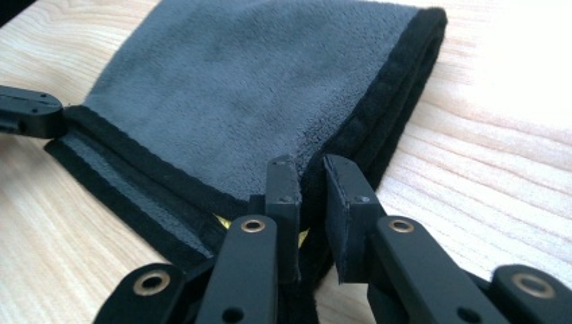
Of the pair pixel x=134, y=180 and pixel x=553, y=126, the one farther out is pixel x=134, y=180.
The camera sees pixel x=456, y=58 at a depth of 15 centimeters.
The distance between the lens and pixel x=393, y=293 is 6 centimeters.
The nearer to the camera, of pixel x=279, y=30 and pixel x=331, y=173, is pixel x=331, y=173.
